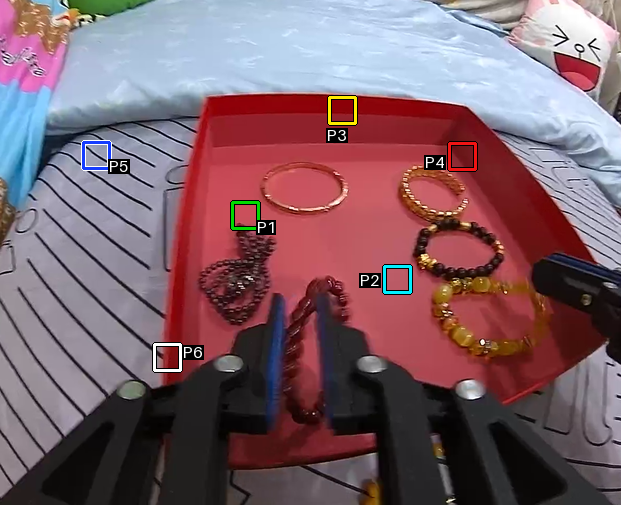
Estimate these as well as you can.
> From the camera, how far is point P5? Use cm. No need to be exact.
24
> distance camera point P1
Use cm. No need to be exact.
21
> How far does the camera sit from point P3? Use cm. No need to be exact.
25
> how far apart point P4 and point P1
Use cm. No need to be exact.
21
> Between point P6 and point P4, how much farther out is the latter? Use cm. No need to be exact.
17
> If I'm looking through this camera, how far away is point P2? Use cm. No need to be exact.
19
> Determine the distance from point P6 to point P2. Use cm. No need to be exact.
14
